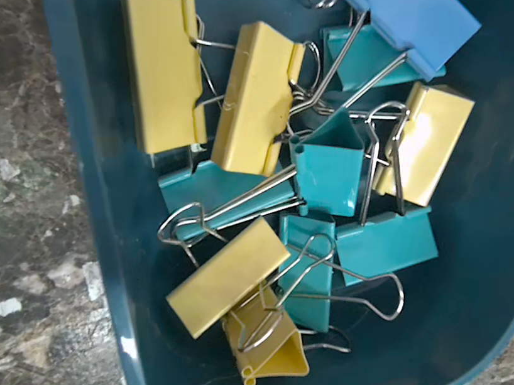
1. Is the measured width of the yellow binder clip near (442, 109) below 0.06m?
yes
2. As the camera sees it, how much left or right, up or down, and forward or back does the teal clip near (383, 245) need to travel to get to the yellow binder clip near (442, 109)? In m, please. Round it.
right 0.02, up 0.06, back 0.02
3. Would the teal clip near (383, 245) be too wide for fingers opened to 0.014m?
yes
